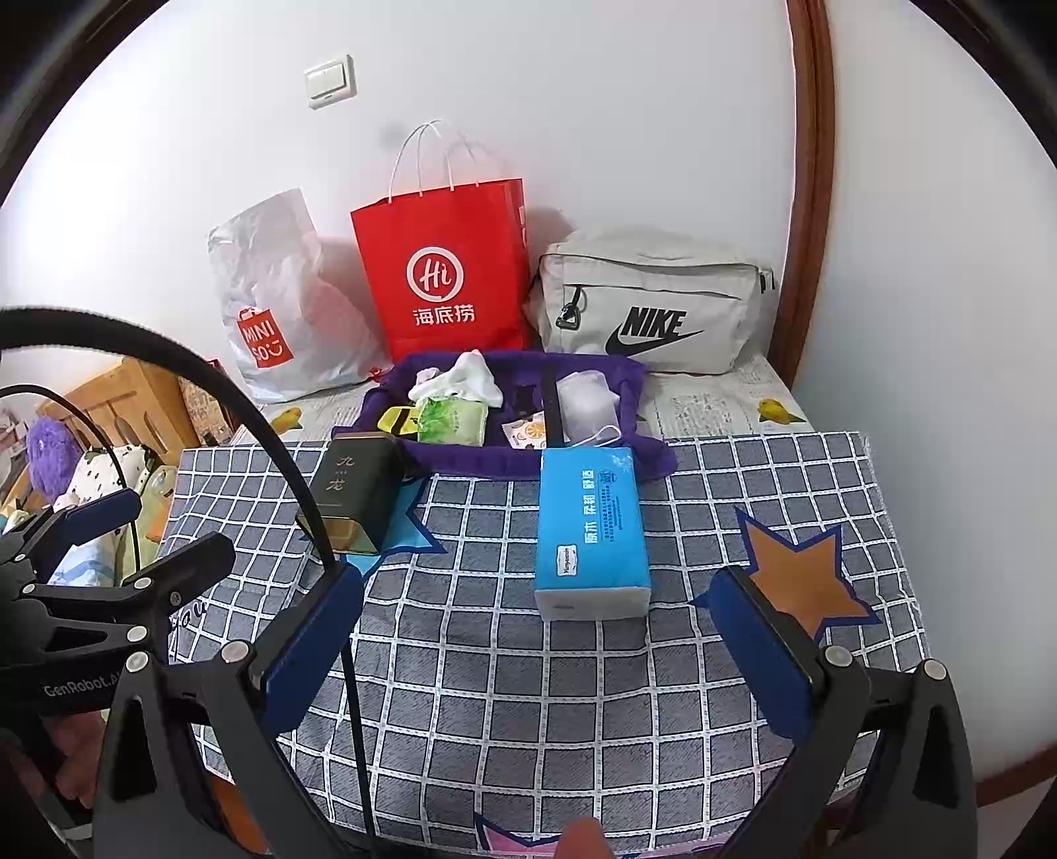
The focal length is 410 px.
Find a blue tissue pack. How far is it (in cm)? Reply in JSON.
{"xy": [590, 528], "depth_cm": 31.8}
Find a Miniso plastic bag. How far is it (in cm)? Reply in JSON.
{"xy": [277, 304], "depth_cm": 46.4}
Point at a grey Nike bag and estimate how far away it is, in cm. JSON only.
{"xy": [653, 297], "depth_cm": 52.5}
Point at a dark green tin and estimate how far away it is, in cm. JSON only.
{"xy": [349, 493], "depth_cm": 36.0}
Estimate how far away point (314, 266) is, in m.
0.485
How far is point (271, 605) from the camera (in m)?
0.325
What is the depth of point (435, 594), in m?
0.343
